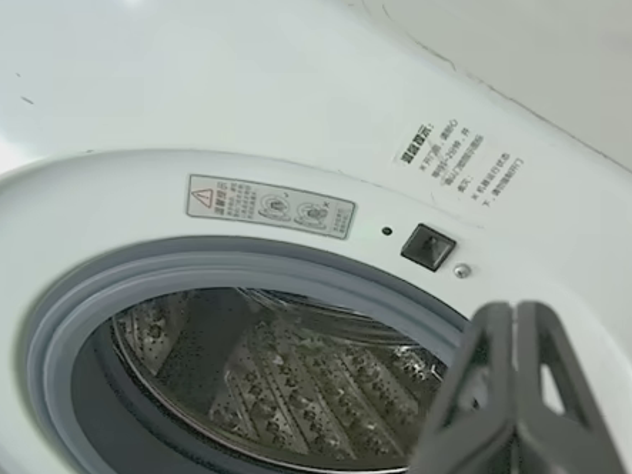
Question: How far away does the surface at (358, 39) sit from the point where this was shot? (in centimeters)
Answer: About 29.0 cm from the camera.

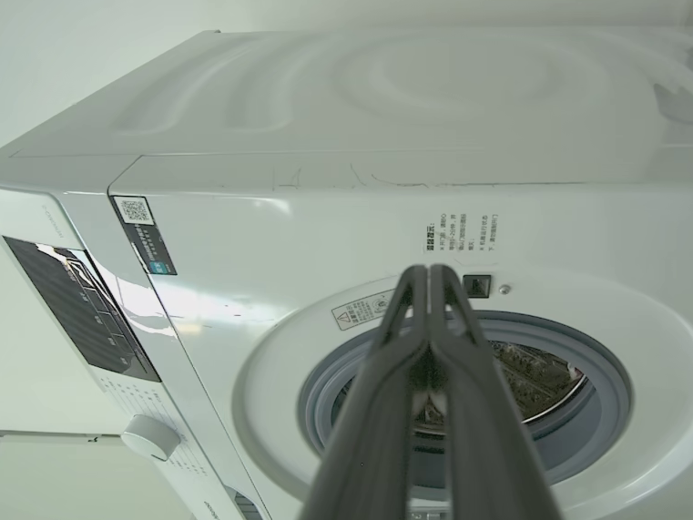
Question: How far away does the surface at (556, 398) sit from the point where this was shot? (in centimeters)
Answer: About 57.0 cm from the camera.

